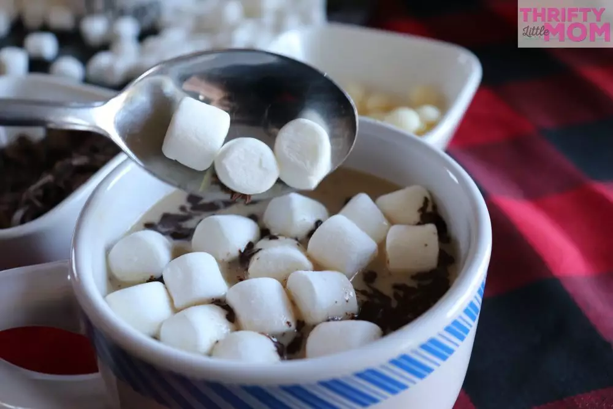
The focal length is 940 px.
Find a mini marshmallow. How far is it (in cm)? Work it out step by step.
Pixel: (341, 336)
Endpoints: (306, 344), (380, 328)
Apparent size = √((380 - 306)² + (344 - 328)²) = 76 px
Actual size ≈ 1.4 cm
Depth = focal length · actual size / apparent size = 940 · 1.4 / 76 = 17.3 cm
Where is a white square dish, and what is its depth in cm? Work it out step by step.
Pixel: (389, 65)
Endpoints: (279, 36), (474, 91)
Apparent size = √((474 - 279)² + (91 - 36)²) = 203 px
Actual size ≈ 6.4 cm
Depth = focal length · actual size / apparent size = 940 · 6.4 / 203 = 29.6 cm
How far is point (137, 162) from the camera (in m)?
0.20
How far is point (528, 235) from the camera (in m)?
0.25
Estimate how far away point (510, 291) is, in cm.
23.5
